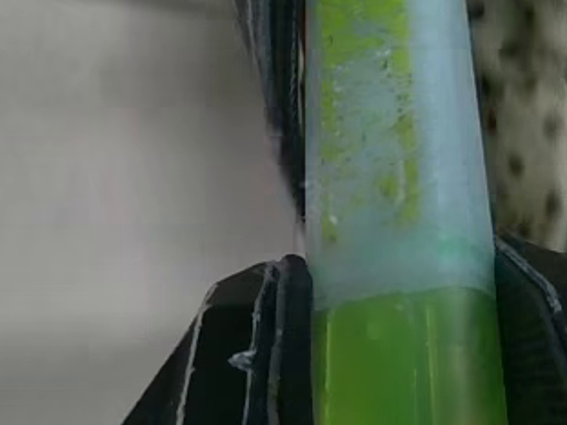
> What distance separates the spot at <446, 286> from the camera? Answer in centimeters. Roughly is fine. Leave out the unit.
9
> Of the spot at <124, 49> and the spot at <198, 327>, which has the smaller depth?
spot at <198, 327>
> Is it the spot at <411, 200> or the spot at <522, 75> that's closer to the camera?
spot at <411, 200>
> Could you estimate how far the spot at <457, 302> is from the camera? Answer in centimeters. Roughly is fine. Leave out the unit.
9
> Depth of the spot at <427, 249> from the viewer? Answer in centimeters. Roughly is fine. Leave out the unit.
9
